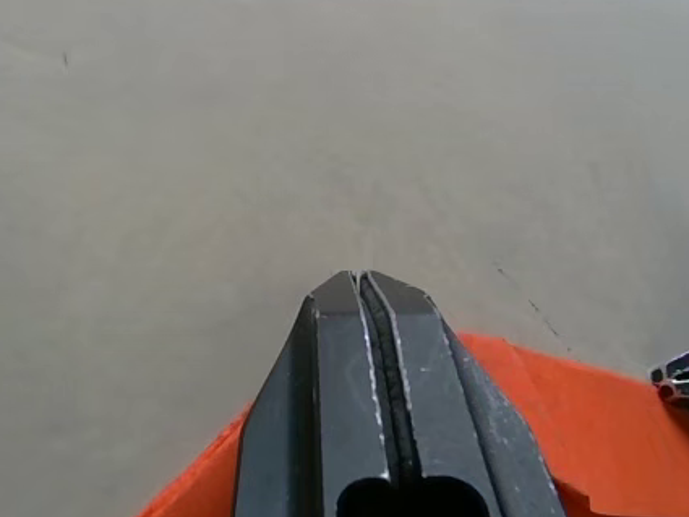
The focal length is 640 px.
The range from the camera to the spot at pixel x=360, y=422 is 6.3 centimetres.
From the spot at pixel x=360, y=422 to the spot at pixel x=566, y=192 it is 12.5 centimetres.
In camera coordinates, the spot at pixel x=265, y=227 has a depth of 11.3 centimetres.
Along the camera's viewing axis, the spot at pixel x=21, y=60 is 11.0 centimetres out.
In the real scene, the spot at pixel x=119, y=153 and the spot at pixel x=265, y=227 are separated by 2.8 centimetres, point to point.
